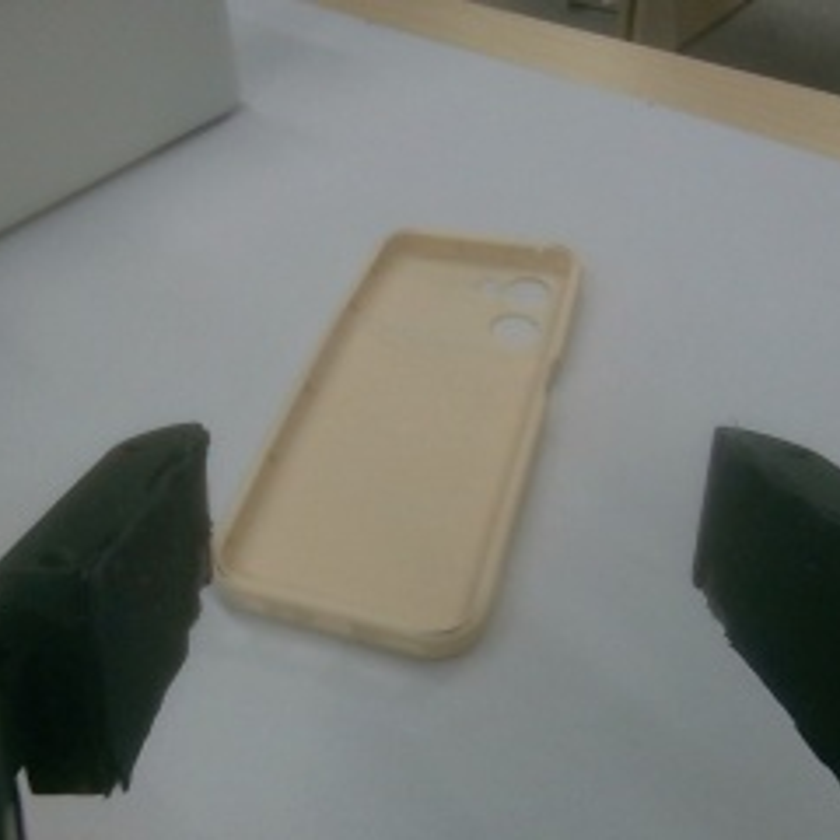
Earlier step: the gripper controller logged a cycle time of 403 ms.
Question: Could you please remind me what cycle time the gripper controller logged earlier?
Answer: The gripper controller logged a cycle time of 403 ms.

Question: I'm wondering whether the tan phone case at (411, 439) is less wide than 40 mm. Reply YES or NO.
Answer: NO

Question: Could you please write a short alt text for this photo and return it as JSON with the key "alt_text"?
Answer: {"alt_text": "An empty tan phone case lying on a pale surface between two dark gripper fingers"}

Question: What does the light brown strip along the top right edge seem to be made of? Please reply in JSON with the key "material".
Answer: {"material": "wood or a wood-look material"}

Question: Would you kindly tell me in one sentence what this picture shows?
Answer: A tan phone case with camera cutouts lies open side up on a pale surface, with two dark gripper fingers on either side and part of a plain whitish-grey object at the top left.

